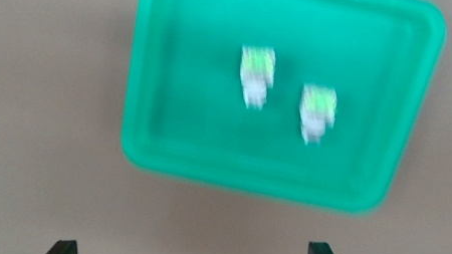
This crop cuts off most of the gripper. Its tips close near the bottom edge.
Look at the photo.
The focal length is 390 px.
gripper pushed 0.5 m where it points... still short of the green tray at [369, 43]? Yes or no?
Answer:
No.
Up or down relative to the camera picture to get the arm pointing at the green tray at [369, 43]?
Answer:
up
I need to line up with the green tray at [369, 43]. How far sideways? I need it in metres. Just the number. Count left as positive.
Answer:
-0.184
